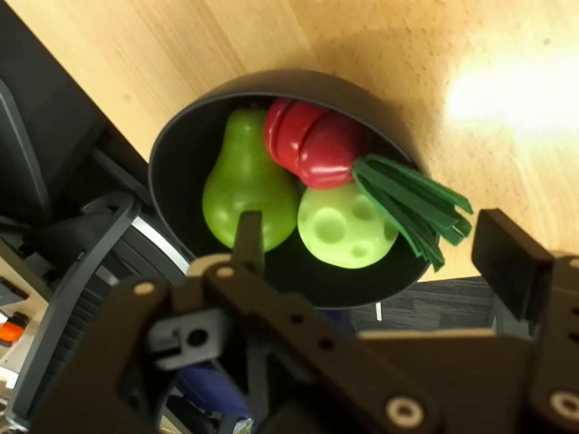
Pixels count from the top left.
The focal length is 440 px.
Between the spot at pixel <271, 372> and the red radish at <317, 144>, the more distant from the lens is the red radish at <317, 144>.
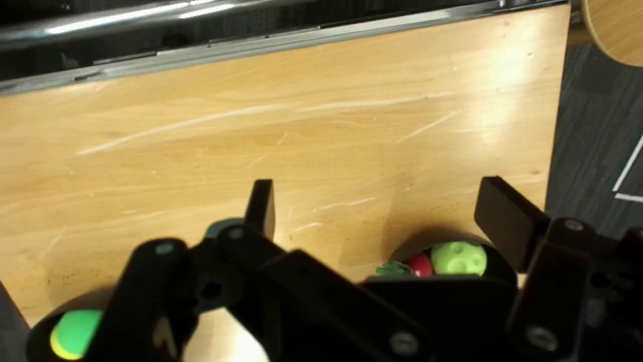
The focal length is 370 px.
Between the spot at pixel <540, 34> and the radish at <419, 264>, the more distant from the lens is the radish at <419, 264>.
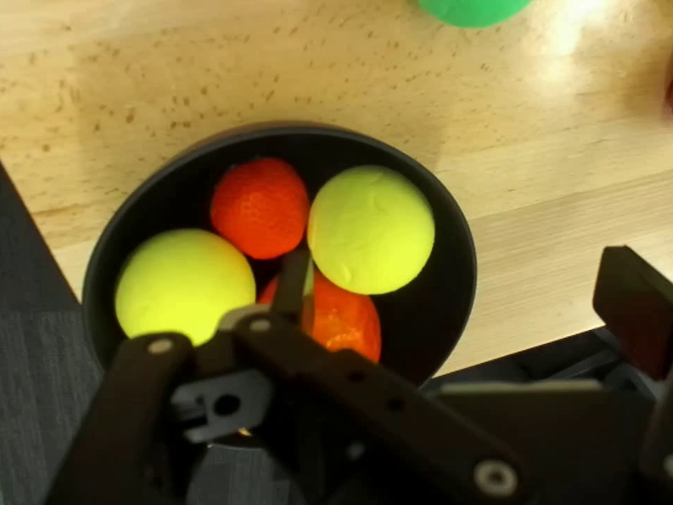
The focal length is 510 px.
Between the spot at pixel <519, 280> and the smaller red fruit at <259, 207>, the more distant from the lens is the spot at pixel <519, 280>.
